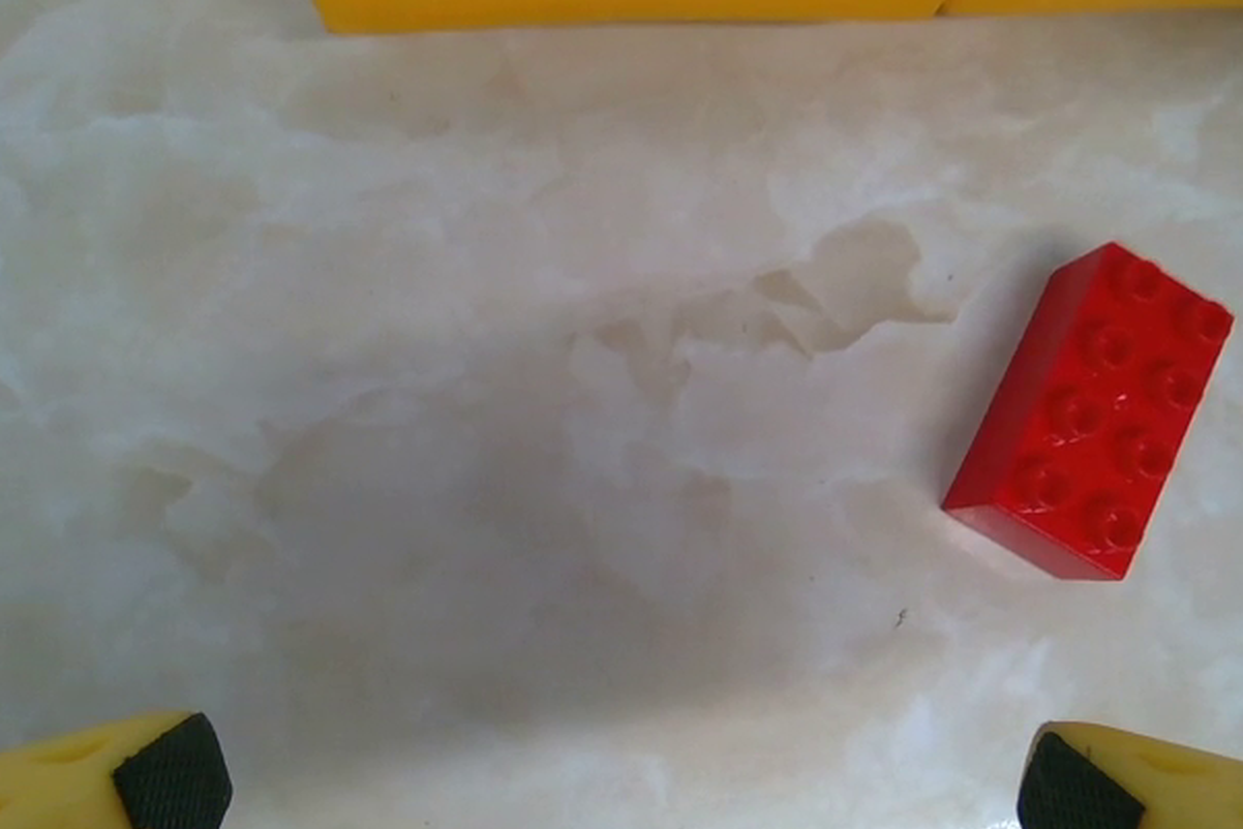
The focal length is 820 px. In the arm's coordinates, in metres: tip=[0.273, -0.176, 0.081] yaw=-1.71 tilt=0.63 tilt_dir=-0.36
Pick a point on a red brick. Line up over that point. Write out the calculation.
Red brick: at (1090, 441)
Spot straight below the gripper: (563, 689)
Error right in the image ~ 0.102 m
Error up in the image ~ 0.050 m
Image right, in the arm's axes = (cos(yaw), sin(yaw)) = (cos(-1.71), sin(-1.71)) = (-0.139, -0.990)
Image up, in the arm's axes = (-sin(yaw), cos(yaw)) = (0.990, -0.139)
Move = error right * image right + error up * image up = 0.102 * (-0.139, -0.990) + 0.050 * (0.990, -0.139) = (0.035, -0.108) m
Goal = tip + move = (0.273, -0.176) + (0.035, -0.108) = (0.308, -0.284) m
Distance to move = sqrt(0.035**2 + (-0.108)**2) = 0.114 m
Lined up before moving (within 0.02 m)? 0.114 >= 0.02, so no
